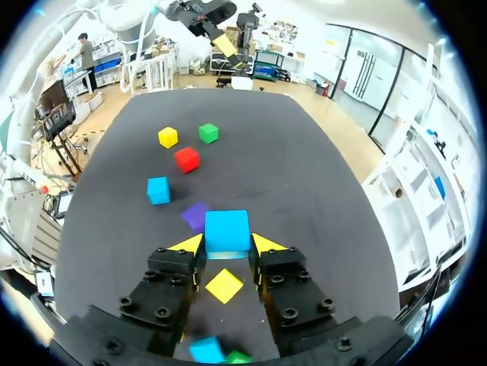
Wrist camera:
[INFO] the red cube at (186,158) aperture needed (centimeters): 4.0
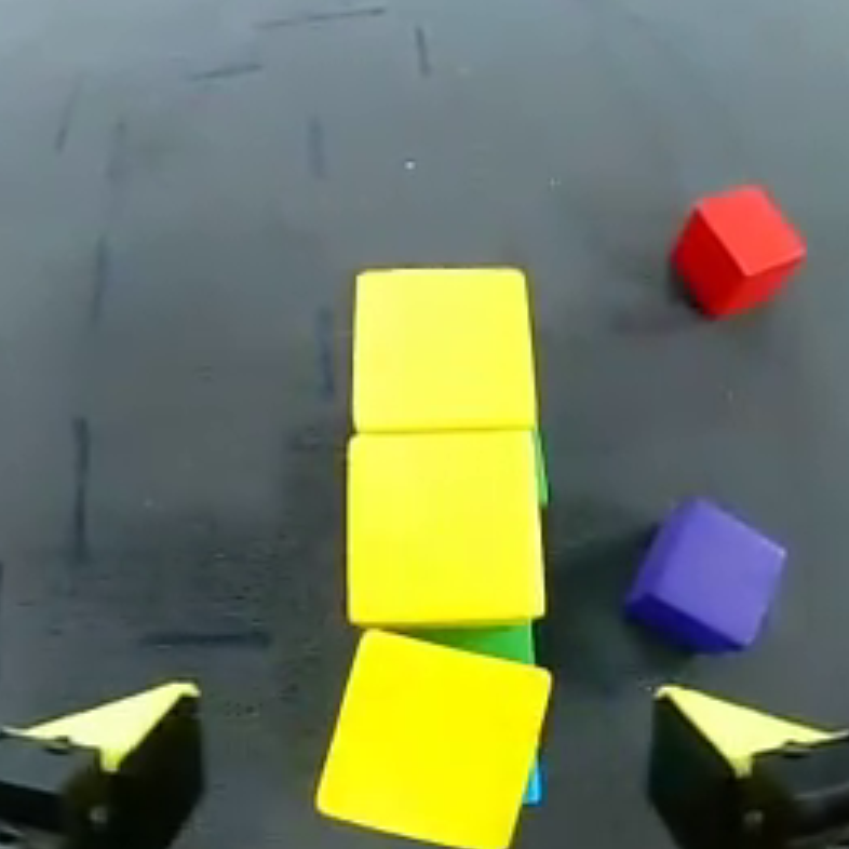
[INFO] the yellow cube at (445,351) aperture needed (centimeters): 3.0
